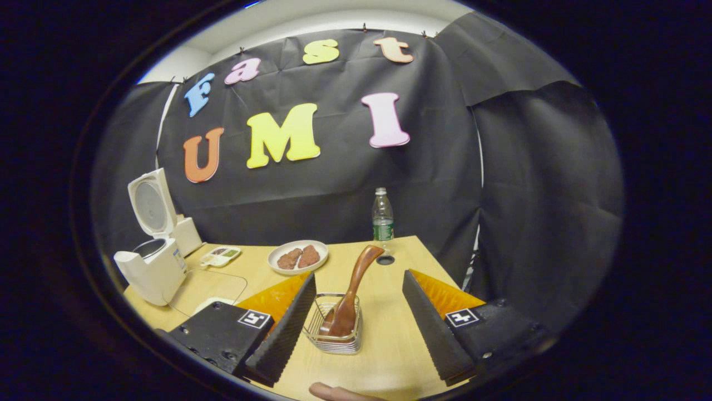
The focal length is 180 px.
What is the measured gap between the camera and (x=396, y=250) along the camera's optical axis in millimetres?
556

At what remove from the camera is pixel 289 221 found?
0.750 metres

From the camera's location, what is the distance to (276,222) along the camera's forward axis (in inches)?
29.38

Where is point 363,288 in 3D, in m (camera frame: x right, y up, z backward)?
(0.016, -0.226, -0.377)

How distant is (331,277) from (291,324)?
15.41 inches

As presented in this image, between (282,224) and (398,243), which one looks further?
(282,224)

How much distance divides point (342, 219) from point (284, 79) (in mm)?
850

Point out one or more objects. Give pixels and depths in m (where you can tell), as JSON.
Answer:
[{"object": "wire chopstick holder", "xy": [334, 331]}, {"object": "clear mat", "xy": [214, 284]}, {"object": "wooden table", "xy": [384, 345]}, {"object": "wooden spoon", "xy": [353, 289], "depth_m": 0.234}, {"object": "small seasoning dish", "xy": [221, 256], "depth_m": 0.516}, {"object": "cooker", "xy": [152, 268]}]

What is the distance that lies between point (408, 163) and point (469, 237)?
0.547 meters

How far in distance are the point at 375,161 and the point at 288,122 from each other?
0.445m

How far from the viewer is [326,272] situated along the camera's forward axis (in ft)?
1.526

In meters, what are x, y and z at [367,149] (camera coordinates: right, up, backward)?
(0.047, 0.256, -0.717)

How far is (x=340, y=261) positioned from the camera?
0.523 m

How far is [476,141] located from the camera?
0.693 m

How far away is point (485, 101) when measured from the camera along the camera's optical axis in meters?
0.510

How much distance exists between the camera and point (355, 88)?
667 millimetres

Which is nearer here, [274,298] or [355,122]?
[274,298]

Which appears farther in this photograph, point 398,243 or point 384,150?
point 384,150
